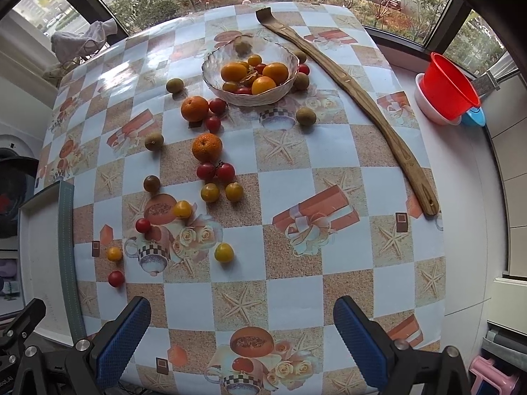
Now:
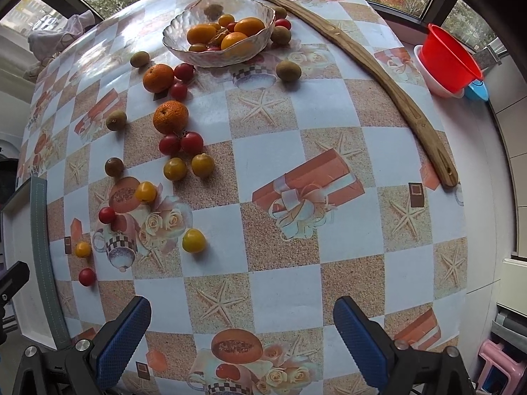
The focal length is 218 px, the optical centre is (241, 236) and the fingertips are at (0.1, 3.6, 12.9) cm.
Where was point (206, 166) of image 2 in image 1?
[238, 193]
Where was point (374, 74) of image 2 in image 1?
[375, 120]
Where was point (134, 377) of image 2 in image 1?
[152, 372]
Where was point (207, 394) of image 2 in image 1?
[222, 386]
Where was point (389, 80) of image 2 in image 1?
[386, 126]
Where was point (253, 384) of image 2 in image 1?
[264, 376]
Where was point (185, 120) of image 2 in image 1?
[220, 152]
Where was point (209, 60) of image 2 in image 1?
[242, 101]
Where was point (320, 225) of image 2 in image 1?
[324, 244]
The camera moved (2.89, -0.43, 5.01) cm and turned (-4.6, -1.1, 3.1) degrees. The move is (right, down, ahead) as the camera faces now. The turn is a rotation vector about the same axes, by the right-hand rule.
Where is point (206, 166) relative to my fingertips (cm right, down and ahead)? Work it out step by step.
Same point in image 1: (238, 193)
Lens distortion: small
Without the rotation = (238, 193) rotated by (4.6, 1.1, -3.1) degrees = (239, 175)
Disparity in x = 239 - 206 = 33 px
Pixels from centre = 239 - 241 = -2 px
Depth = (focal length × move right - pixels from centre × move ahead) / disparity = (218 × 2.89 - (-2) × 5.01) / 33 = (630.02 - (-10.02)) / 33 = 640.04 / 33 = 19.4 cm
Right of the camera ≈ -3.2 cm
Down from the camera ≈ -6.5 cm
From the fingertips = (right, down, depth) - fingertips = (-3.2, -6.5, 19.4) - (0.1, 3.6, 12.9) = (-3.3, -10.1, 6.5) cm
Between the fingers? no
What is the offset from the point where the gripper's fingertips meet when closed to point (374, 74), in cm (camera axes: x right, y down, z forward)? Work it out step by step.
Same point in image 1: (375, 120)
Lens distortion: too large to triangulate
Depth ≈ 15.5 cm
Right of the camera ≈ 14.9 cm
Down from the camera ≈ -18.0 cm
From the fingertips = (right, down, depth) - fingertips = (14.9, -18.0, 15.5) - (0.1, 3.6, 12.9) = (14.8, -21.6, 2.6) cm
Between the fingers? no
